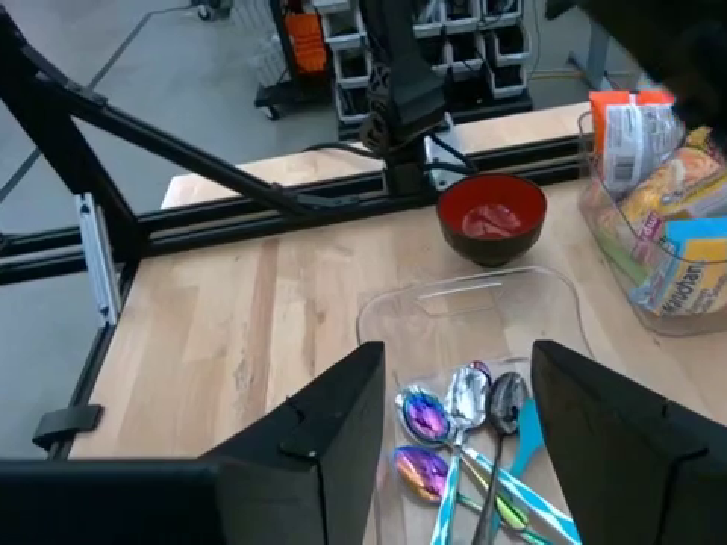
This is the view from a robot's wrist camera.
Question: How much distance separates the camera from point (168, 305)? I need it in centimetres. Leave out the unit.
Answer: 58.9

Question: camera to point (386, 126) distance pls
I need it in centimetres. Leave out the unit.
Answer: 54.5

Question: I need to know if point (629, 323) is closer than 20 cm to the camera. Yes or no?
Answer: No

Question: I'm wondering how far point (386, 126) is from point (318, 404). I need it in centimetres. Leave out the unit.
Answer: 50.7

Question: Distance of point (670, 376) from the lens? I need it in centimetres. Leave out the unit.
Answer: 40.0

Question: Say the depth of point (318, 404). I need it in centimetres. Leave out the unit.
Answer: 7.3

